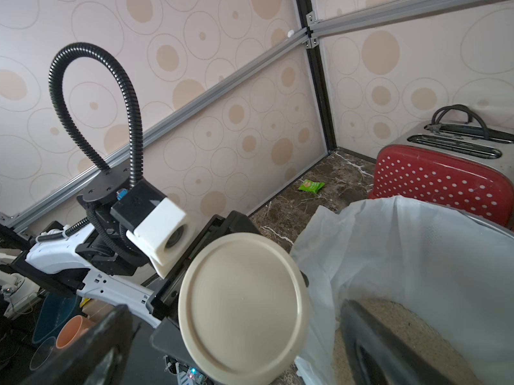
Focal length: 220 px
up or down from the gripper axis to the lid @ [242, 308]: down
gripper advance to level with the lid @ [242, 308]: 25 mm
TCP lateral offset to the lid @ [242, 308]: right 3 mm
